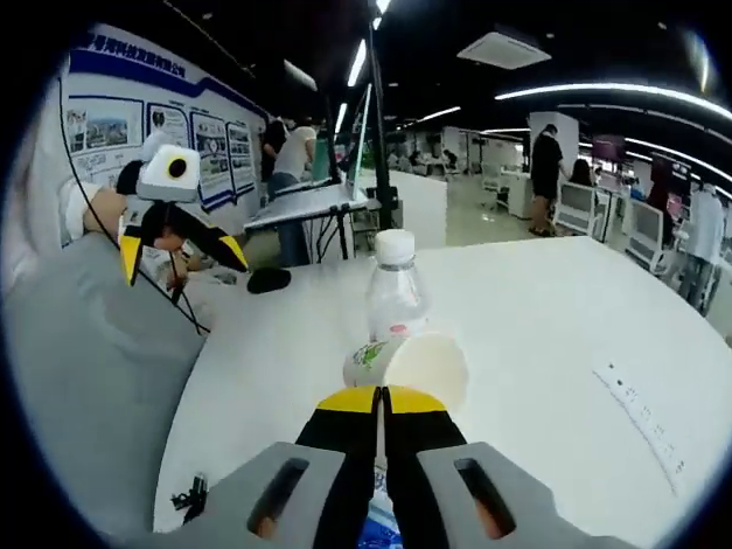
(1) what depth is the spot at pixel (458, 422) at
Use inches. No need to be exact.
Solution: I'd say 8 inches.
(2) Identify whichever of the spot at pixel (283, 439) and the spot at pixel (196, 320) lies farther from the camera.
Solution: Looks like the spot at pixel (196, 320).
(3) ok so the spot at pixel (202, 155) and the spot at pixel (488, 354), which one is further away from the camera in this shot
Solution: The spot at pixel (202, 155) is farther.
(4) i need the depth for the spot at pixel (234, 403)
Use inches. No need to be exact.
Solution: Its depth is about 10 inches.
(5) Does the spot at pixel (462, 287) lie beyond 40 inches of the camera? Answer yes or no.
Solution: No.
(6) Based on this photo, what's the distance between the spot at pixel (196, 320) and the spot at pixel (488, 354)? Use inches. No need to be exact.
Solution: Approximately 20 inches.
